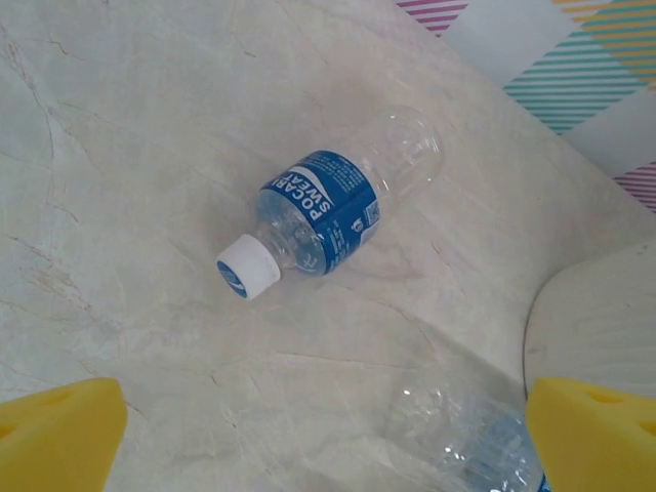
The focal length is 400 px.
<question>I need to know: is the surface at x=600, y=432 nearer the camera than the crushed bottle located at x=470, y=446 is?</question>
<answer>Yes.</answer>
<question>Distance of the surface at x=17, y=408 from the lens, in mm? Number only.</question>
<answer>74</answer>
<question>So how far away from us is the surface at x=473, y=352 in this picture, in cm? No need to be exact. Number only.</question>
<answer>30</answer>
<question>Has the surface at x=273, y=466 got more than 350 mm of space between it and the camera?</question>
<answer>No.</answer>
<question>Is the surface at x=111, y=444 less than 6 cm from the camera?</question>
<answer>No.</answer>
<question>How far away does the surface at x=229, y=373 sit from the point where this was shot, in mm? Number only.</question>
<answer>229</answer>
